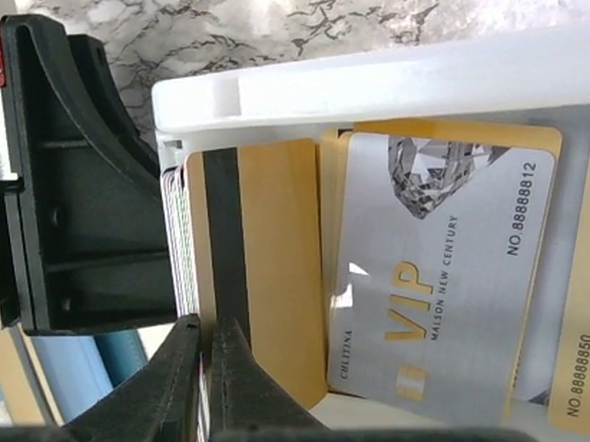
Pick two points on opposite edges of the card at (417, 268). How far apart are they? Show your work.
Physical size ≈ 5.8 cm
Endpoints: (336, 263), (531, 277)
Size in pixels = √((531 - 336)² + (277 - 263)²) = 196 px
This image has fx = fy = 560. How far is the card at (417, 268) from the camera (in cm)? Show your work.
Distance from the camera = focal length × physical size / size in pixels = 560 × 5.8 / 196 = 16.6 cm
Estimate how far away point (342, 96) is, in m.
0.107
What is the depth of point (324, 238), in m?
0.187
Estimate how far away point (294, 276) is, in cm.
17.7
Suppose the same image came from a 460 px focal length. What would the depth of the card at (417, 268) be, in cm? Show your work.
Distance from the camera = focal length × physical size / size in pixels = 460 × 5.8 / 196 = 13.6 cm
